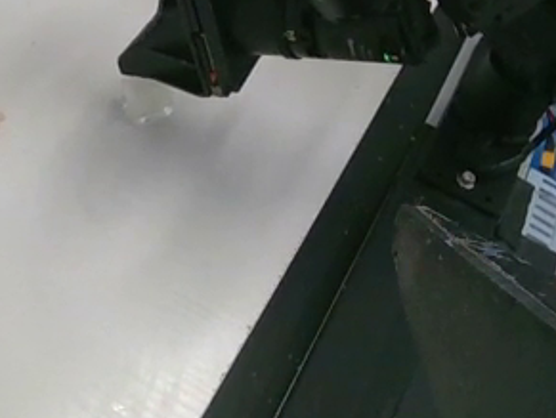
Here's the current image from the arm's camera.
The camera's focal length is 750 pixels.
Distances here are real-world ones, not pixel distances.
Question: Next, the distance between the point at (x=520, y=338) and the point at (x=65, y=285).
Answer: About 40.8 cm, straight-line.

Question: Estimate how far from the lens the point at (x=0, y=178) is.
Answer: Roughly 49.8 cm from the viewpoint.

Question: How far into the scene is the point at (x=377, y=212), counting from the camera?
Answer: 57.2 cm, roughly.

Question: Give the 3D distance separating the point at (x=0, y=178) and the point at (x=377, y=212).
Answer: I get 27.4 cm.

